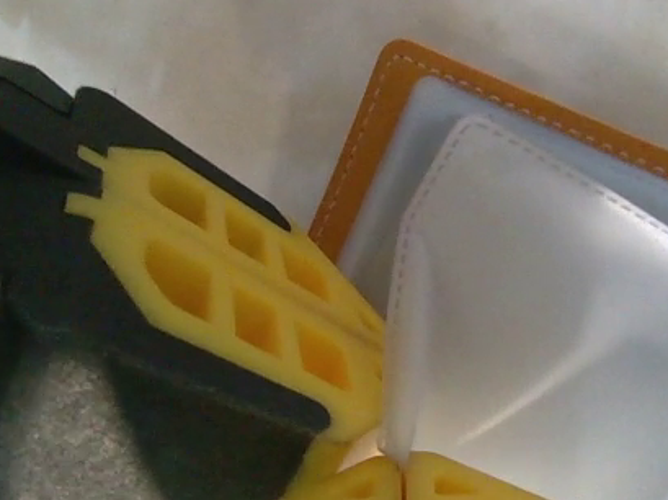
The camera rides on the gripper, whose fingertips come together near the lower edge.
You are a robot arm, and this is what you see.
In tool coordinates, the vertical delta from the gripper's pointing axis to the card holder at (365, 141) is 3.3 cm up.
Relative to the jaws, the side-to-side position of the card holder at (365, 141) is 0.7 cm left.
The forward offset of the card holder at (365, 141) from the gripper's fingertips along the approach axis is 6.3 cm.
